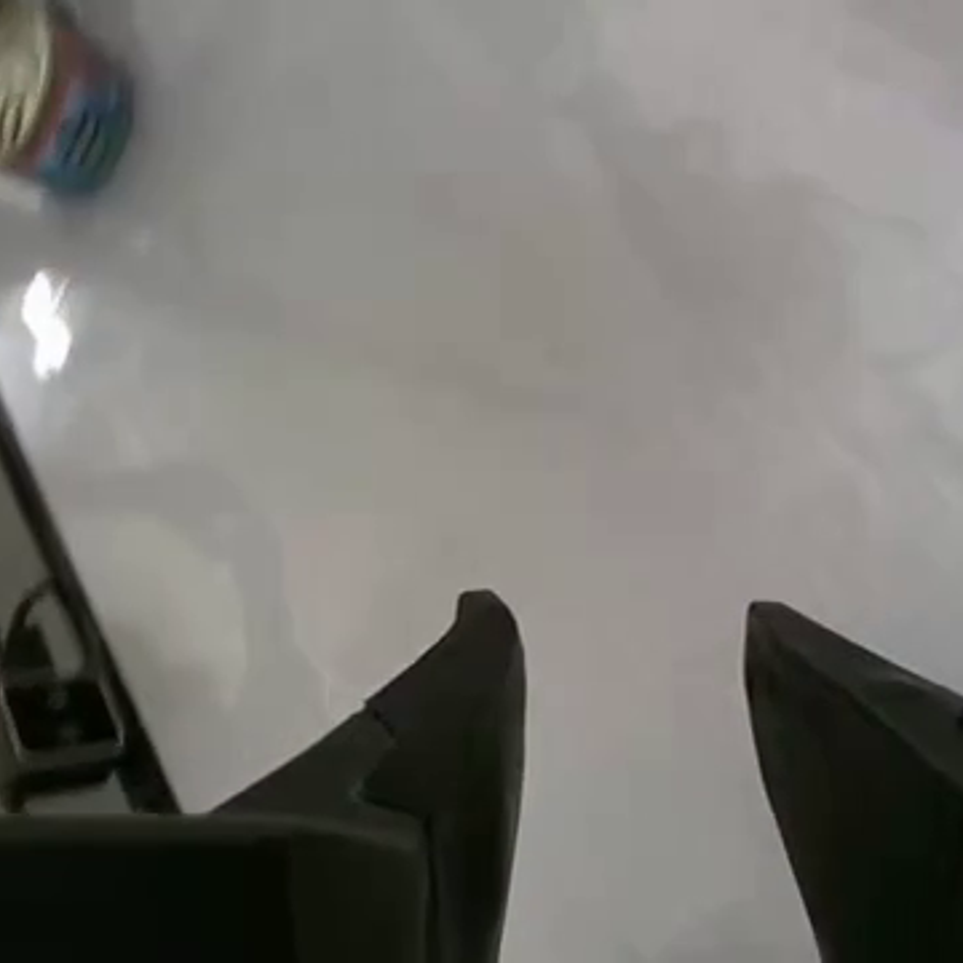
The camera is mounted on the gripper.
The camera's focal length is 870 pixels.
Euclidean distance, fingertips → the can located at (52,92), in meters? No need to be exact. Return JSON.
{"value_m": 0.44}
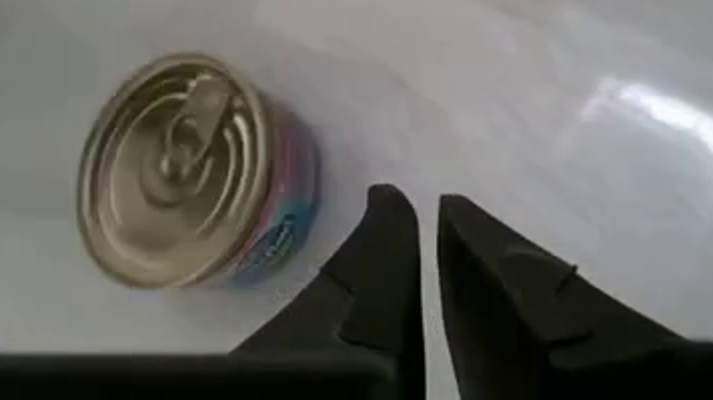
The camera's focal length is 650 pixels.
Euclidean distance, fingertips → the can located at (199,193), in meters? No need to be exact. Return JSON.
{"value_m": 0.13}
